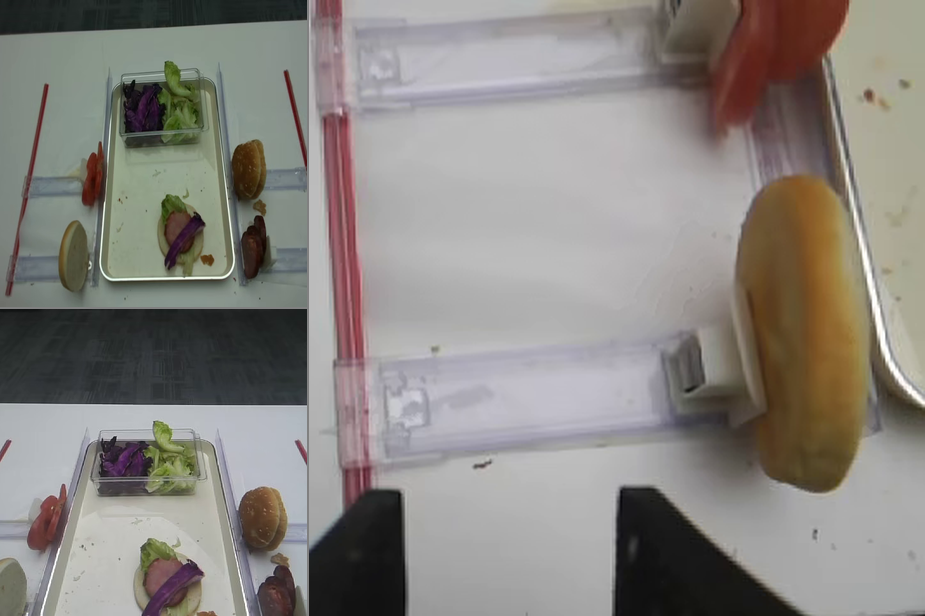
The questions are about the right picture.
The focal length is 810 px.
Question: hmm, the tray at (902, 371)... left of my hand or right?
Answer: Right

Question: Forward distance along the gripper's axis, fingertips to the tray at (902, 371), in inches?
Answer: ~6.8 in

